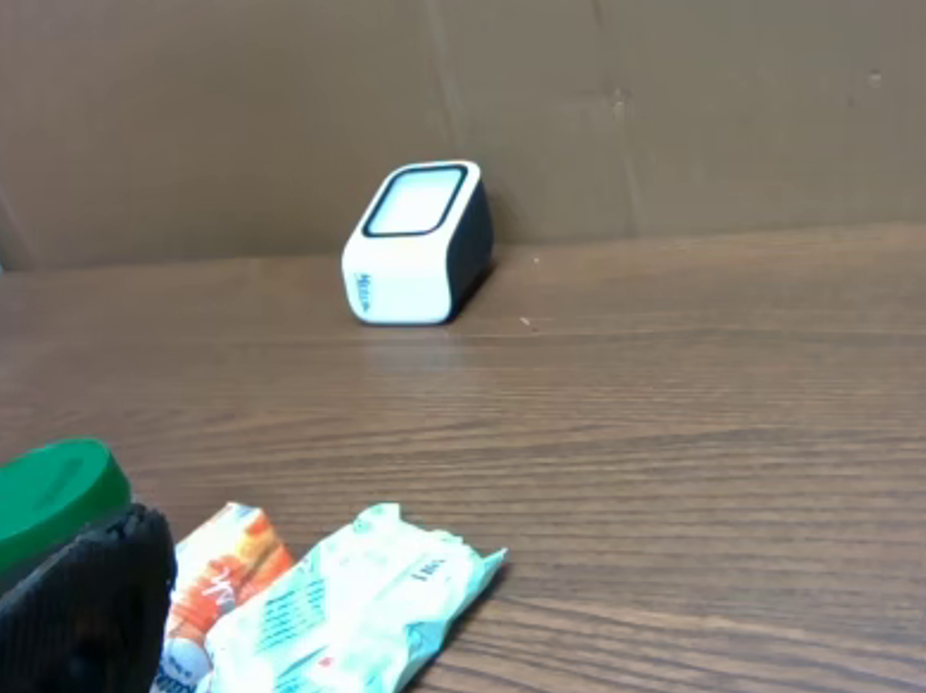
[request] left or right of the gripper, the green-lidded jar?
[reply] Left
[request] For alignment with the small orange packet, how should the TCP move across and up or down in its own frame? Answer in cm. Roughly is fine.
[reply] Left: 14 cm, down: 17 cm
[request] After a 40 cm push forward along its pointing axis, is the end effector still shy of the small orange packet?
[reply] No
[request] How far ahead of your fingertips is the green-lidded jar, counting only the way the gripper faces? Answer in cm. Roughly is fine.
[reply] Roughly 17 cm
